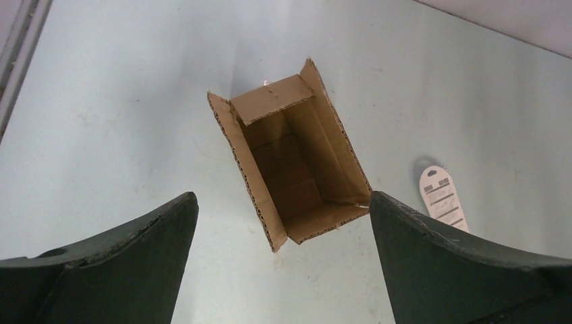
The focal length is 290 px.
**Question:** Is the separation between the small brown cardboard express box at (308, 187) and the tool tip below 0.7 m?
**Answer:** yep

